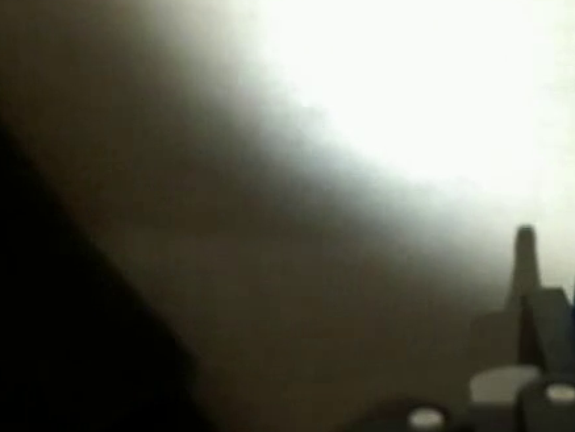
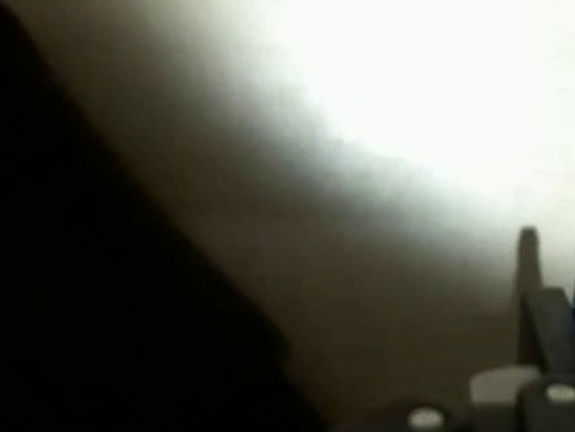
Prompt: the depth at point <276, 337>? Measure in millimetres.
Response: 194

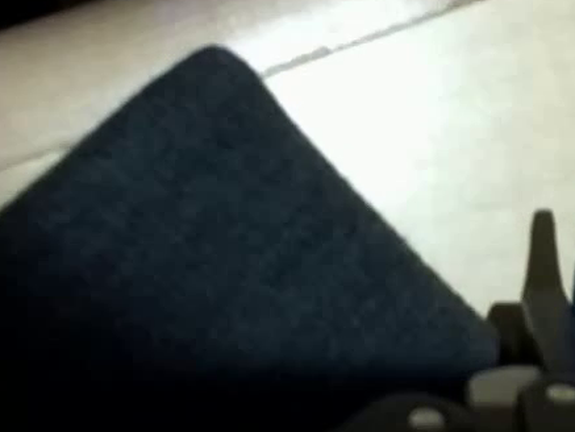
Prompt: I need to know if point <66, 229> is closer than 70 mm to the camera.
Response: no

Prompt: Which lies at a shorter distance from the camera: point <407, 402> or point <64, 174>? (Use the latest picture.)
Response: point <407, 402>

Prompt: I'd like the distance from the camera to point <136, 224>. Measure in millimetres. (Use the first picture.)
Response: 196

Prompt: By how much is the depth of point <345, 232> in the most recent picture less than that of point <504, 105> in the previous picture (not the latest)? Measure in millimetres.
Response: 27

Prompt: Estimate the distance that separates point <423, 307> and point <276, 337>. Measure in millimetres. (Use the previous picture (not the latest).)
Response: 31

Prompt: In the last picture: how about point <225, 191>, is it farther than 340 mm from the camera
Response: no

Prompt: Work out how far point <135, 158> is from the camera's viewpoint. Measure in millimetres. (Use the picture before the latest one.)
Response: 199

